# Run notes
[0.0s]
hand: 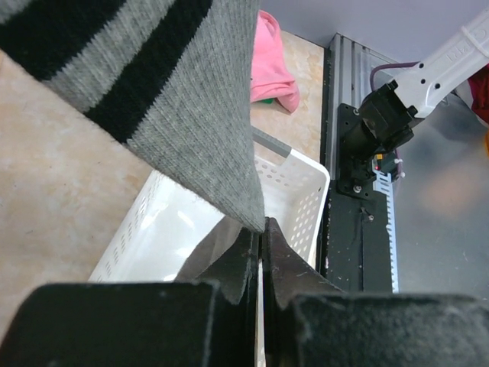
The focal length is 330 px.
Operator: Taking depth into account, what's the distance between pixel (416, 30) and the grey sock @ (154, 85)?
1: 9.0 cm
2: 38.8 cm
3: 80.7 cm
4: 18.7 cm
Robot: 3
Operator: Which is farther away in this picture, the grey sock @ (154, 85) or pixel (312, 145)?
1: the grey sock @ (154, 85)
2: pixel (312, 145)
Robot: 2
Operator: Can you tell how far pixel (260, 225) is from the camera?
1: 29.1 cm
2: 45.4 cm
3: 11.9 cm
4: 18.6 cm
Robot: 3
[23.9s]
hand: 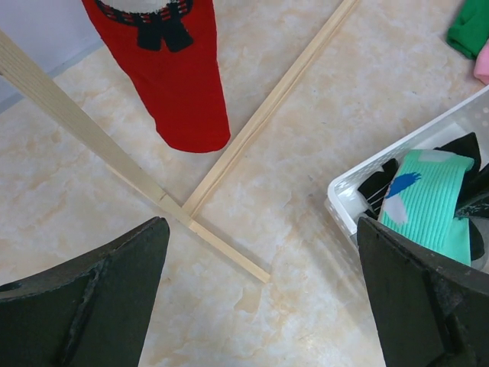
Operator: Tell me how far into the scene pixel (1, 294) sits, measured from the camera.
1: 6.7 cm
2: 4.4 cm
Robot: 1
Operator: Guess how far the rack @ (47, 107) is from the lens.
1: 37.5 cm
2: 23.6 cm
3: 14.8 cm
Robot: 3
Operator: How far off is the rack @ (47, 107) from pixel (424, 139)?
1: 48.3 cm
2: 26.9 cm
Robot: 1
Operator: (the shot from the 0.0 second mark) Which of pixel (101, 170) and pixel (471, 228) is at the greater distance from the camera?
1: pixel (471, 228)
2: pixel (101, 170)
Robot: 1
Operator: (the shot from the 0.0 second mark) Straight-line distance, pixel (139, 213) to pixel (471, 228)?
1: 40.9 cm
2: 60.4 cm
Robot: 2
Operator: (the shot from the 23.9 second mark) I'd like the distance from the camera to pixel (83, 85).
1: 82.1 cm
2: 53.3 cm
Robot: 2
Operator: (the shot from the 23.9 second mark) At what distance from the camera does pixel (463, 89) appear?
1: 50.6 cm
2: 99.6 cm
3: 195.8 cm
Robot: 1
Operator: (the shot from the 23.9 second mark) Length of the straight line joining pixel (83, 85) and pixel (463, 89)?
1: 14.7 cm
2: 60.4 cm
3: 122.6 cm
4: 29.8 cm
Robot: 2
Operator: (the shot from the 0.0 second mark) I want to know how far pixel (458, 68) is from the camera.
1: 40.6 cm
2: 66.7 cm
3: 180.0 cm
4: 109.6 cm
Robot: 1
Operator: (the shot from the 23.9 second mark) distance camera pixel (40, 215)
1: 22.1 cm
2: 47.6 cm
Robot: 2
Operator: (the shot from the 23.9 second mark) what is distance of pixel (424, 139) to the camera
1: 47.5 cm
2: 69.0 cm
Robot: 1
